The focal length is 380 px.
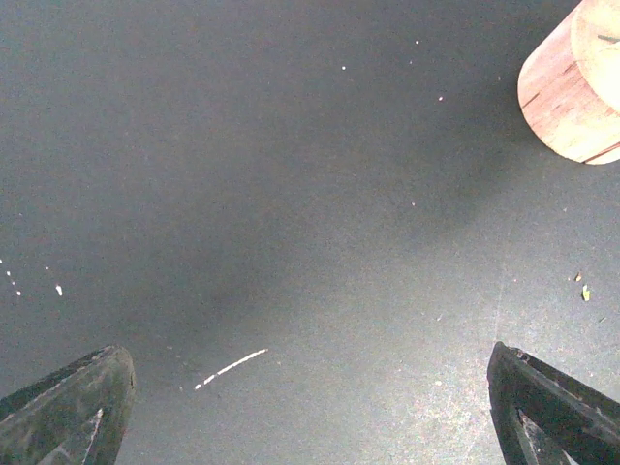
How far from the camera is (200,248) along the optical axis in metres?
0.215

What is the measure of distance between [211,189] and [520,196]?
0.193m

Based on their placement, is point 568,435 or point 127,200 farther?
point 127,200

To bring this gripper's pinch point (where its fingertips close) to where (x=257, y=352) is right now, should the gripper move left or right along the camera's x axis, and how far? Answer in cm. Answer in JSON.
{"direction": "left", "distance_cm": 3.0}

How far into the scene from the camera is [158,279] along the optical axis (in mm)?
209

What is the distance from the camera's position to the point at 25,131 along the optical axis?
0.721 feet

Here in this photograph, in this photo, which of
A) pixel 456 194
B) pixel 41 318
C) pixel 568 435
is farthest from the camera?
pixel 456 194

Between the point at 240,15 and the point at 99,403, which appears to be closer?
the point at 99,403

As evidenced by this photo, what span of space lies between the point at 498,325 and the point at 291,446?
136 mm

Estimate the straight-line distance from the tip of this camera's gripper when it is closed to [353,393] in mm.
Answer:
125

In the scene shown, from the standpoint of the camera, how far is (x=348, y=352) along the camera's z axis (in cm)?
21.1

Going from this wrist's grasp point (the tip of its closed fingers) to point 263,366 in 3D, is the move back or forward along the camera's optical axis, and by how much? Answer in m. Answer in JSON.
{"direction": "forward", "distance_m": 0.109}

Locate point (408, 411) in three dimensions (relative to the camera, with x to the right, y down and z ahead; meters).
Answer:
(0.053, 0.096, 0.207)

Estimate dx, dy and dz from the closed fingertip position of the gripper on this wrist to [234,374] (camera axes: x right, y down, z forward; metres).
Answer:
(-0.041, 0.041, 0.107)

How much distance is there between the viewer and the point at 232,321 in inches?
8.20

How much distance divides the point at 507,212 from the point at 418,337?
0.321 feet

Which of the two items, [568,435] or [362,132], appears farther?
[362,132]

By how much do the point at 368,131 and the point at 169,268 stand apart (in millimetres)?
146

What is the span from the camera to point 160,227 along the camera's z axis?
216 millimetres

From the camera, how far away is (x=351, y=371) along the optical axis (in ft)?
0.684

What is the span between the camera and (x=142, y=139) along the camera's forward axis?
0.740ft

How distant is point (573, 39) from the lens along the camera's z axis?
211 millimetres

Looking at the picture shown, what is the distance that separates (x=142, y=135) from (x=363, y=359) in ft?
0.602

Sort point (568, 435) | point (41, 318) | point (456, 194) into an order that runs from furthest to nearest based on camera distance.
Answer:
1. point (456, 194)
2. point (41, 318)
3. point (568, 435)

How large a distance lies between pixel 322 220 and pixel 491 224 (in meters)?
0.106

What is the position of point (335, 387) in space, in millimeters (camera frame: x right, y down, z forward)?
(13, 83, 206)

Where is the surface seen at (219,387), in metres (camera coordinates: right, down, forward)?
(-0.049, 0.080, 0.200)
